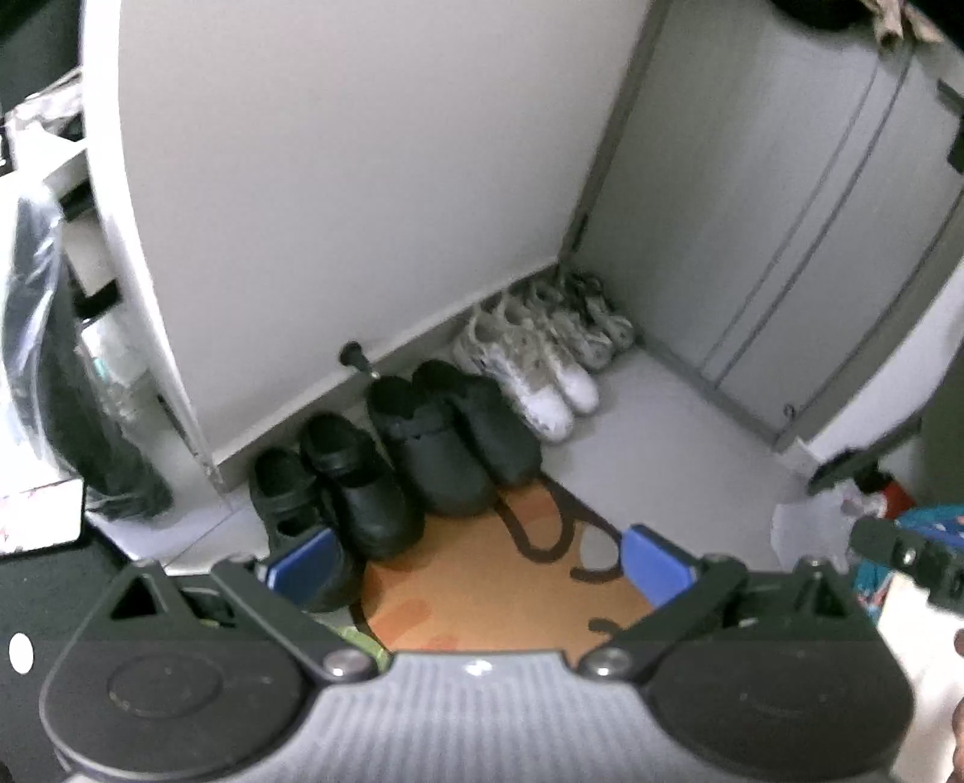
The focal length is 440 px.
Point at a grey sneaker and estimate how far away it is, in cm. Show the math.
Position in the image: (490, 349)
Endpoints: (466, 325), (573, 418)
Size in pixels = √((573 − 466)² + (418 − 325)²) = 142 px
Physical size ≈ 25.5 cm
Distance from the camera = focal length × physical size / size in pixels = 440 × 25.5 / 142 = 79.0 cm
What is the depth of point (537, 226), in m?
0.87
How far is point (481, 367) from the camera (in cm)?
79.7
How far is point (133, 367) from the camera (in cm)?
57.7
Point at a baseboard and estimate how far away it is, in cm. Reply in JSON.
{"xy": [339, 389], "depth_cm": 67.0}
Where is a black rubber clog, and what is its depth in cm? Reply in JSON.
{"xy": [497, 436], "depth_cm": 68.4}
